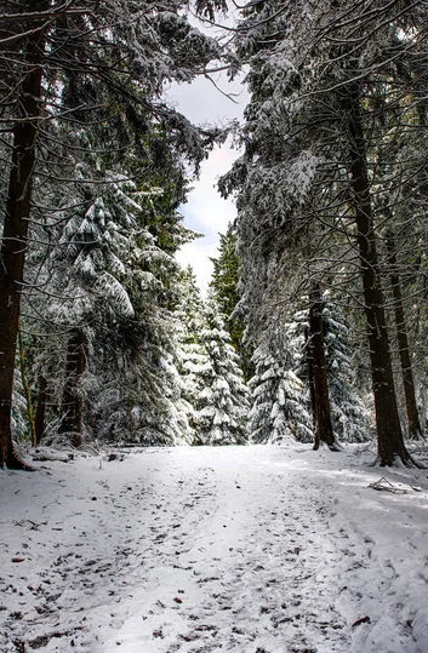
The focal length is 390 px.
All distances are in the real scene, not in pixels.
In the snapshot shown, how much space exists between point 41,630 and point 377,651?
7.40 ft

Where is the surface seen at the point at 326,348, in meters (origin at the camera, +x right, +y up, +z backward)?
(4.66, -0.89, -15.94)

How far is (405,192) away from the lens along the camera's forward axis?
967 cm

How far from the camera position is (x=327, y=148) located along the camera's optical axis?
336 inches

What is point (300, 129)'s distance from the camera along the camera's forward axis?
26.9 feet

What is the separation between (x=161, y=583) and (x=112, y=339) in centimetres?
892

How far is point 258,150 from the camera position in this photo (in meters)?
9.01

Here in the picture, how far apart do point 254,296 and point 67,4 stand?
7026 mm

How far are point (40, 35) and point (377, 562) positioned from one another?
26.3 ft

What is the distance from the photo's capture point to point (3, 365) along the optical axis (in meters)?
5.98

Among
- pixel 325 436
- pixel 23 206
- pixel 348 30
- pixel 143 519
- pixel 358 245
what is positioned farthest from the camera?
pixel 325 436

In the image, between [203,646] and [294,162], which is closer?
[203,646]

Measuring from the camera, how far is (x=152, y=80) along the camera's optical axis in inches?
245

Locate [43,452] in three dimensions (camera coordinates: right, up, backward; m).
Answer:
(-3.25, -2.39, -7.46)

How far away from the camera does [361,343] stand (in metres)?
12.8

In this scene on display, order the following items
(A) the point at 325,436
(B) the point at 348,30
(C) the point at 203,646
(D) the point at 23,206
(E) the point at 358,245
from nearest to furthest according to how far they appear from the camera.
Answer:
1. (C) the point at 203,646
2. (B) the point at 348,30
3. (D) the point at 23,206
4. (E) the point at 358,245
5. (A) the point at 325,436

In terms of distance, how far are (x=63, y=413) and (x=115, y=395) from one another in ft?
10.1

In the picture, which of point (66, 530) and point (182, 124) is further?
point (182, 124)

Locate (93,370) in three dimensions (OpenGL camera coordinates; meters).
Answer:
(-3.58, -1.30, -11.65)

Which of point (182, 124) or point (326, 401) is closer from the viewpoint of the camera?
point (182, 124)

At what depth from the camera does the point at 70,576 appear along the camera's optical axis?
12.0ft

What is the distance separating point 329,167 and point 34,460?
829 cm

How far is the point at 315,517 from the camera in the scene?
16.5ft
